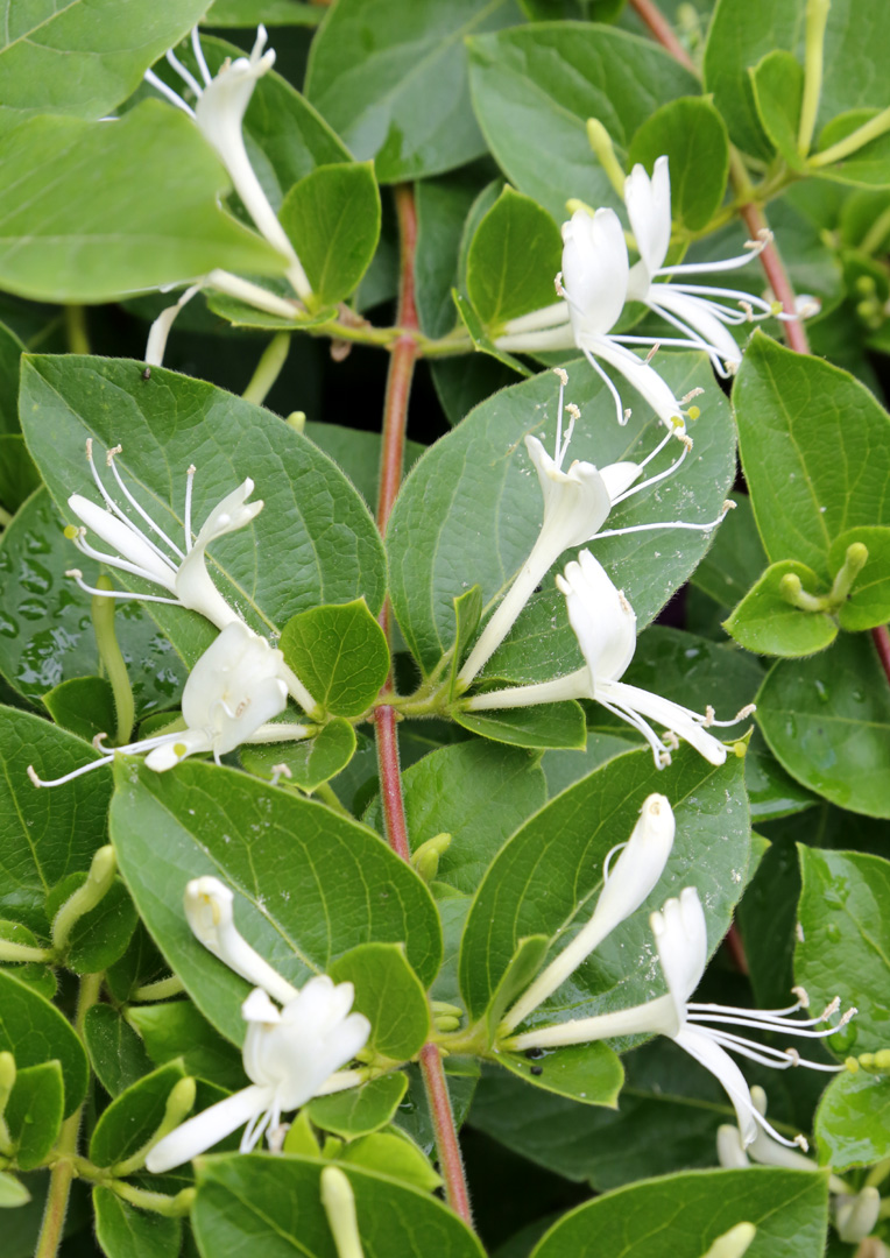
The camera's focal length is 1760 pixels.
Measured across, the green leaf at pixel (223, 460) comes to three centimetres.
The object referred to as the green leaf at pixel (223, 460) is roughly six centimetres long.
Physically, the white flower tube at pixel (696, 1018) is about four centimetres in length.
